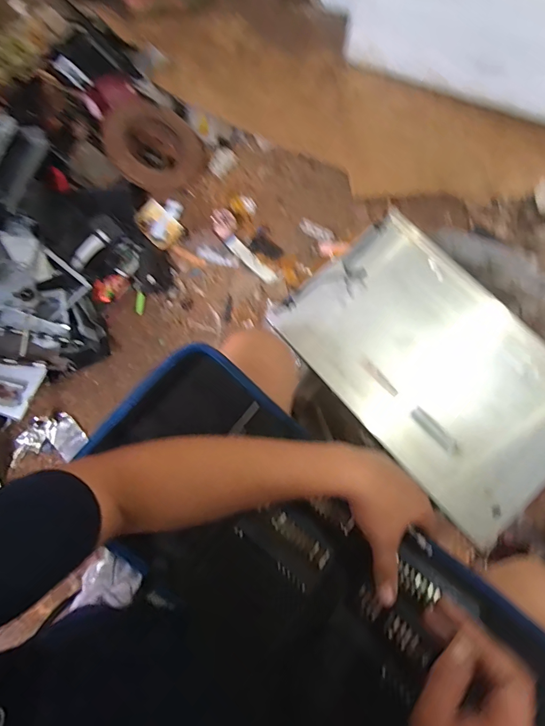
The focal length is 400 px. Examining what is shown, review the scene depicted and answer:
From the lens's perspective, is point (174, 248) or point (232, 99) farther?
point (232, 99)

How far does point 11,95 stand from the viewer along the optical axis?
101.0cm

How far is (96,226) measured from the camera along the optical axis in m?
0.991

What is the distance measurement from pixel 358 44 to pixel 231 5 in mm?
458

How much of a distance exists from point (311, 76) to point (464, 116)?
485 millimetres

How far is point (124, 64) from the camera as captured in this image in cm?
106.4

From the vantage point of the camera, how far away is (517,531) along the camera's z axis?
81.0 cm

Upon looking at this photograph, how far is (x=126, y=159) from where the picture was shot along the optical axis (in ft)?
3.453

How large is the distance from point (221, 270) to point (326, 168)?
16.30 inches

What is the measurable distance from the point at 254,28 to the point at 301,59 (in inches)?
7.09

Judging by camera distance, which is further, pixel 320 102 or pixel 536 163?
pixel 320 102

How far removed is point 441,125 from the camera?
3.800 ft

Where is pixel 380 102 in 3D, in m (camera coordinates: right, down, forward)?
(0.324, -0.783, 1.176)

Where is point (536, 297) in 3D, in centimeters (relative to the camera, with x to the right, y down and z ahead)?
(41.5, -10.4, 61.6)

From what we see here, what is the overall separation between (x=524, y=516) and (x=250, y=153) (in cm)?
113.0

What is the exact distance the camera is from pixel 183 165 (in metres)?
1.112

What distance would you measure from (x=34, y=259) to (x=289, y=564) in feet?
2.896

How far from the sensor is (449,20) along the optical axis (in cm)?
109.2

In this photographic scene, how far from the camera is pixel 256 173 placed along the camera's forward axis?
3.702ft

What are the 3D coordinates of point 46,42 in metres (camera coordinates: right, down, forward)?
(-0.578, -0.823, 1.036)

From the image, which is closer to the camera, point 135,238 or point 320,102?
point 135,238
